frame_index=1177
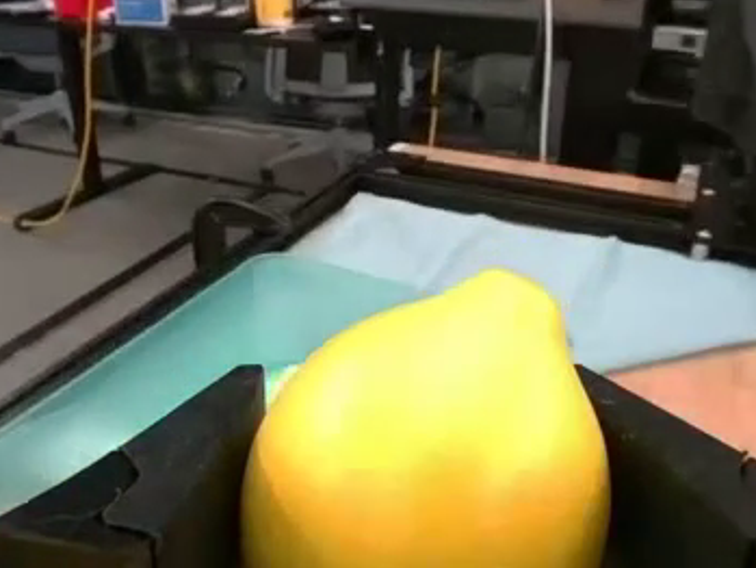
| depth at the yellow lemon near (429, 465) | 69 mm |
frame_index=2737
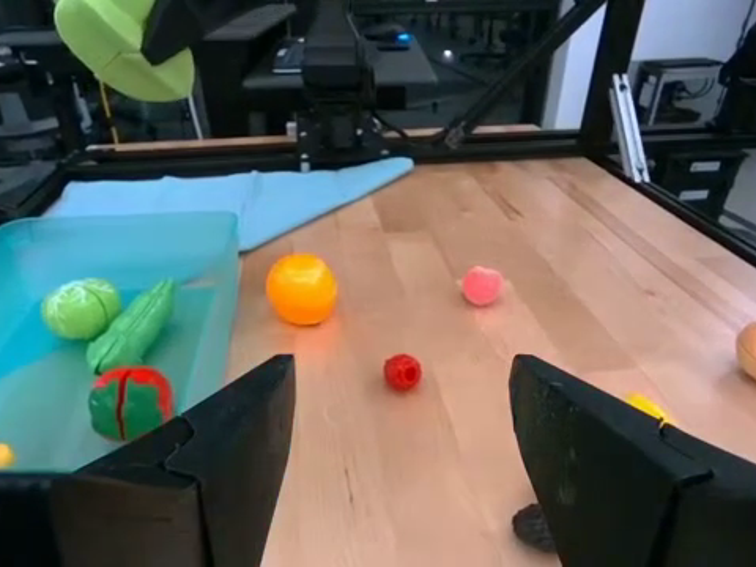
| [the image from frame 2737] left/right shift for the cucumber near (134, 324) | Left by 166 mm |
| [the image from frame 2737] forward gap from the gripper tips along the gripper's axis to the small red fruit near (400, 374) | 194 mm |
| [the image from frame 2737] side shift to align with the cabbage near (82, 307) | Left by 205 mm |
